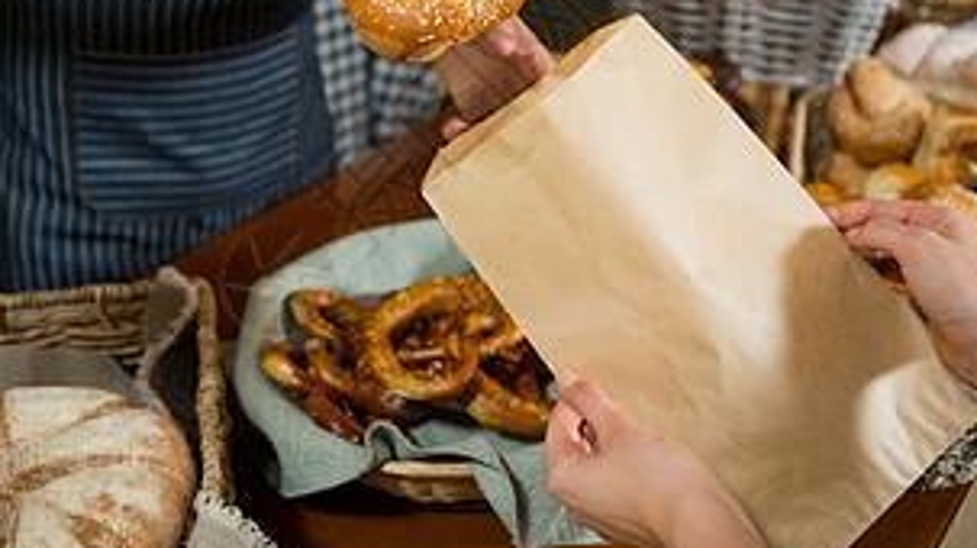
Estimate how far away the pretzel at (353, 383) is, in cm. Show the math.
Opposite edges: (305, 345), (406, 416)
Actual size ≈ 11.5 cm
Apparent size = √((406 − 305)² + (416 − 345)²) = 123 px
Focal length ≈ 1050 px
Depth = focal length × actual size ÷ apparent size = 1050 × 11.5 ÷ 123 = 98.2 cm
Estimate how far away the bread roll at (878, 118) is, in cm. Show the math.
Opposite edges: (834, 89), (919, 142)
Actual size ≈ 14.4 cm
Apparent size = √((919 − 834)² + (142 − 89)²) = 100 px
Depth = focal length × actual size ÷ apparent size = 1050 × 14.4 ÷ 100 = 151.2 cm
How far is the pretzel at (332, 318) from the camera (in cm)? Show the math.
Opposite edges: (285, 301), (364, 324)
Actual size ≈ 8.4 cm
Apparent size = √((364 − 285)² + (324 − 301)²) = 82 px
Depth = focal length × actual size ÷ apparent size = 1050 × 8.4 ÷ 82 = 107.6 cm
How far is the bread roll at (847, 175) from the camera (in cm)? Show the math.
Opposite edges: (822, 163), (863, 195)
Actual size ≈ 7.3 cm
Apparent size = √((863 − 822)² + (195 − 163)²) = 52 px
Depth = focal length × actual size ÷ apparent size = 1050 × 7.3 ÷ 52 = 147.4 cm
